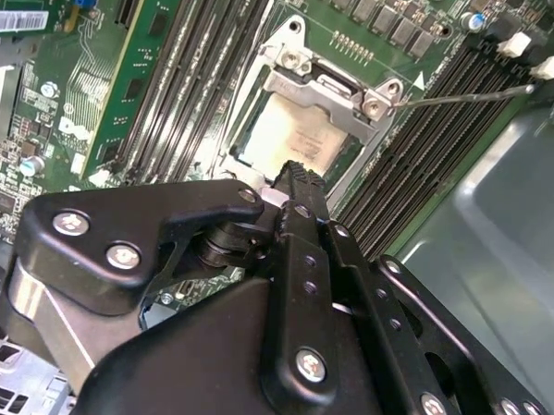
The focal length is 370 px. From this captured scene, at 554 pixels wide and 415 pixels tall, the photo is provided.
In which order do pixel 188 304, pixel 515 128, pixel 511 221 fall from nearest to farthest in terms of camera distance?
pixel 511 221
pixel 515 128
pixel 188 304

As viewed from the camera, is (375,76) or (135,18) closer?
(135,18)

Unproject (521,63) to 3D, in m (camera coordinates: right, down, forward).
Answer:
(0.108, -0.064, 0.161)

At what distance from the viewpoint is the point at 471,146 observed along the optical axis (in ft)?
0.634

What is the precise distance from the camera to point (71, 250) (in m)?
0.063

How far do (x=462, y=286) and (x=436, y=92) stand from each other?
3.72 inches

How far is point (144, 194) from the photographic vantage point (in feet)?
0.289

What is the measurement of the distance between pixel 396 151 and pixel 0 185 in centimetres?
22.1

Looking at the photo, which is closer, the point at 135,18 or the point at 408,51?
the point at 135,18

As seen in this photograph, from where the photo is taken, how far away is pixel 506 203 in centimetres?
17.3

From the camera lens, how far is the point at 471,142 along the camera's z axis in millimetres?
192

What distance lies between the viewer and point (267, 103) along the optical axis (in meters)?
0.177

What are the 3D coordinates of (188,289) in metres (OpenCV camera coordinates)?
(-0.056, 0.052, 0.231)

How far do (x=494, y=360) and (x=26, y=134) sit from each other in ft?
0.742

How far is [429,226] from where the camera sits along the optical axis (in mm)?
212

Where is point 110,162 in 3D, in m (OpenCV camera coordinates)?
(-0.084, -0.023, 0.183)

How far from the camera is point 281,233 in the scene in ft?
0.342

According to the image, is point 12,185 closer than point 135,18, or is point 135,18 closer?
point 135,18

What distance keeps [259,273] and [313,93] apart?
0.099m

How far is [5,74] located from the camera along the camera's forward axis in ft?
0.555

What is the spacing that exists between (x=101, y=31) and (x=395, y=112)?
0.478 ft

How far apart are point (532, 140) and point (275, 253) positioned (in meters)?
0.154

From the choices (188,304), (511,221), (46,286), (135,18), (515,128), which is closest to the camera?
(46,286)
